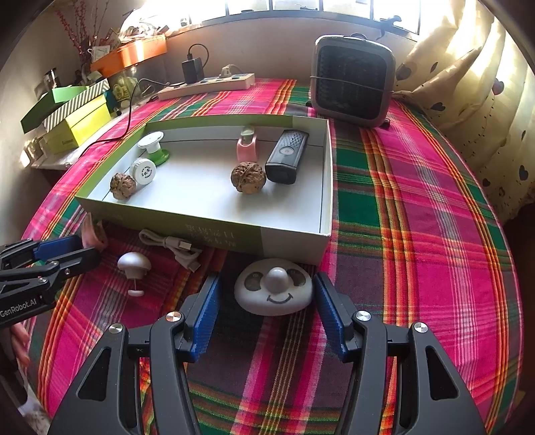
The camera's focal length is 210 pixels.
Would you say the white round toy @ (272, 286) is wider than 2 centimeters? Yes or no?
yes
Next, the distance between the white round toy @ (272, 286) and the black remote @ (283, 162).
10.2 centimeters
